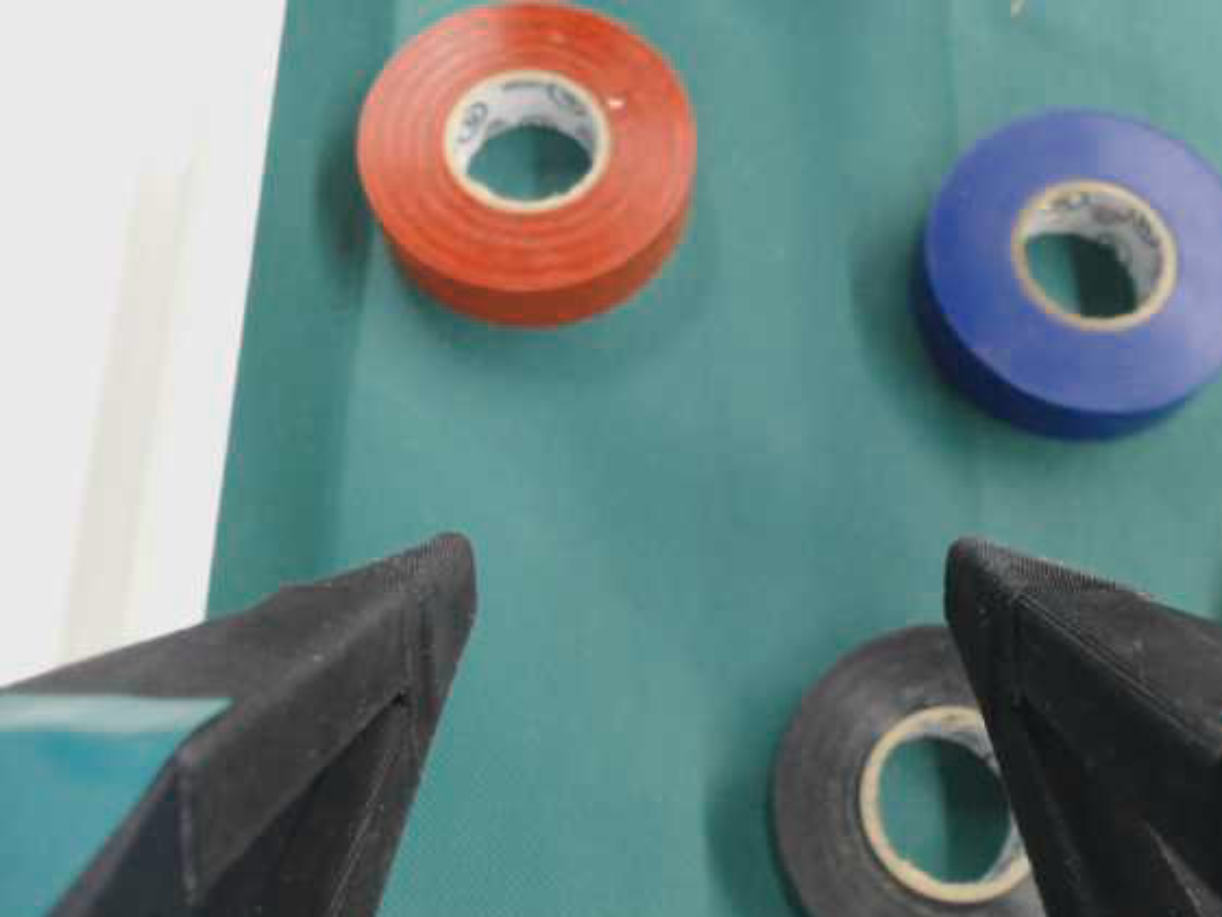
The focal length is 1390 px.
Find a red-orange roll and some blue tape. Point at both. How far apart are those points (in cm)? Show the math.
Red-orange roll: pixel (558, 260), depth ≈ 29.6 cm
Blue tape: pixel (1057, 375), depth ≈ 29.4 cm
Difference across the image ≈ 10.9 cm
Depth difference = 29.6 - 29.4 = 0.2 cm
Straight-line distance = √(difference across the image² + depth difference²) = √(10.9² + 0.2²) = 10.9 cm
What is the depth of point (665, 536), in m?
0.297
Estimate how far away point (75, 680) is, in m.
0.115
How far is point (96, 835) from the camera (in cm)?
9.1
